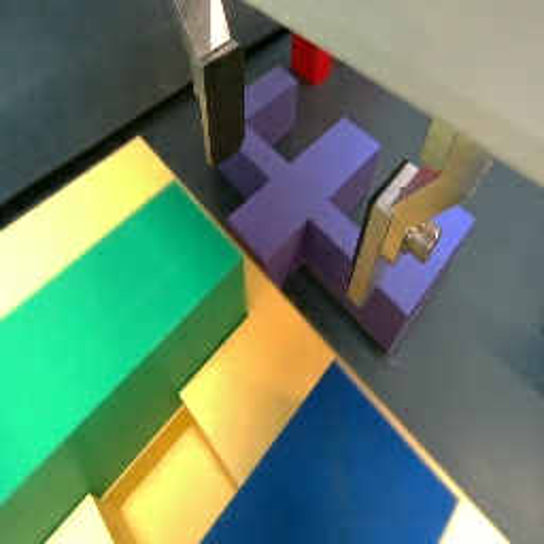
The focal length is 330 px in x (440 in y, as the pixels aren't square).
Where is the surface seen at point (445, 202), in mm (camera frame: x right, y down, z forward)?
(49, -15, 90)

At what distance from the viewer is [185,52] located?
10.56 inches

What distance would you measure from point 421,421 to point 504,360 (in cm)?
5.8

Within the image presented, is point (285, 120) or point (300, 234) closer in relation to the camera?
point (300, 234)

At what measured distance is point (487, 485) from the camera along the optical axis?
0.151 m

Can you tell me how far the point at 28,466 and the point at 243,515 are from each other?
51mm

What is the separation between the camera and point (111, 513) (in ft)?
0.352

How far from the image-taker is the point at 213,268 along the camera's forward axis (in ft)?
0.336

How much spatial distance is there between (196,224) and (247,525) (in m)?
0.068

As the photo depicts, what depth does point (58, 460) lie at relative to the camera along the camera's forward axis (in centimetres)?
8.2

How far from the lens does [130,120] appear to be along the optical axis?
25.0cm

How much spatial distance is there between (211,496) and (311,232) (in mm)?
111

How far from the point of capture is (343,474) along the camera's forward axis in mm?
77

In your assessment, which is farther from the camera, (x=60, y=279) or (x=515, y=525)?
(x=515, y=525)

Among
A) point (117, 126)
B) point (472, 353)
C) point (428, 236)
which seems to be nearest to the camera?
point (428, 236)

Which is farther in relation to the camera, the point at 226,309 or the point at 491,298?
the point at 491,298

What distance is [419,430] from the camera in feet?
0.531

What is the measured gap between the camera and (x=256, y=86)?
0.234 m

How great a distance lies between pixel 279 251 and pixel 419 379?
3.49 inches

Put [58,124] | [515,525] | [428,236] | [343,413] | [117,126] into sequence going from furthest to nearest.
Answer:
[117,126], [58,124], [515,525], [428,236], [343,413]

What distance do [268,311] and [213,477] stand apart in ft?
0.168

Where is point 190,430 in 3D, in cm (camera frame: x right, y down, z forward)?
(-3.0, 4.6, 13.2)

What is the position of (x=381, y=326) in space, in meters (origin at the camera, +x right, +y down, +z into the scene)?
(0.060, 0.020, 0.173)
